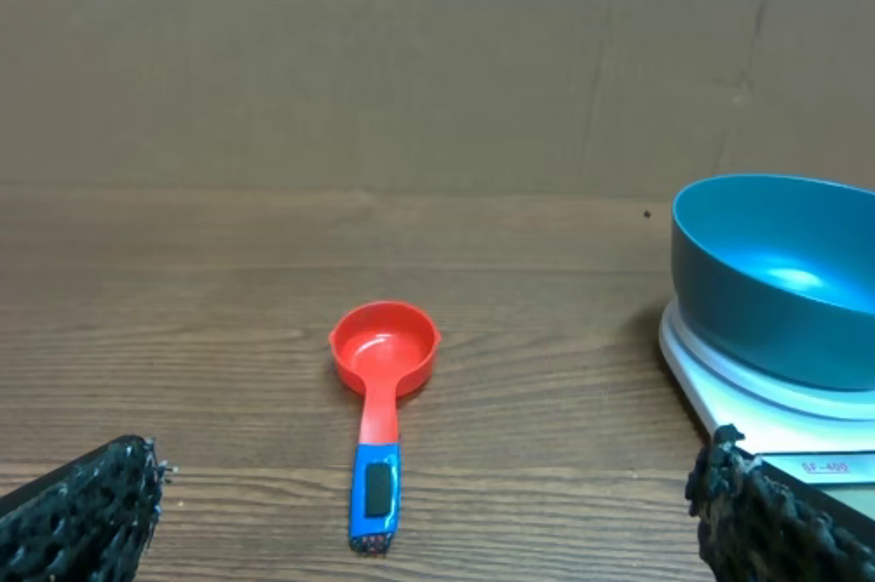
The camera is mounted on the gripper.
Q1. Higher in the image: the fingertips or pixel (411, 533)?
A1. the fingertips

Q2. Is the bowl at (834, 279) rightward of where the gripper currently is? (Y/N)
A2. Y

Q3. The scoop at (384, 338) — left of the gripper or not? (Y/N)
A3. Y

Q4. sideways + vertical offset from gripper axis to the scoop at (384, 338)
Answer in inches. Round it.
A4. 1 in left; 5 in down

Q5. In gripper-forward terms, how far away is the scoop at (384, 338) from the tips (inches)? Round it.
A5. ~9 in

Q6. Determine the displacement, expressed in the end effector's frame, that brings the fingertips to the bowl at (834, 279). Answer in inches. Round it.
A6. 11 in right; 4 in down; 10 in forward

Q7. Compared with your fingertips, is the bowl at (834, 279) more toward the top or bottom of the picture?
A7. top

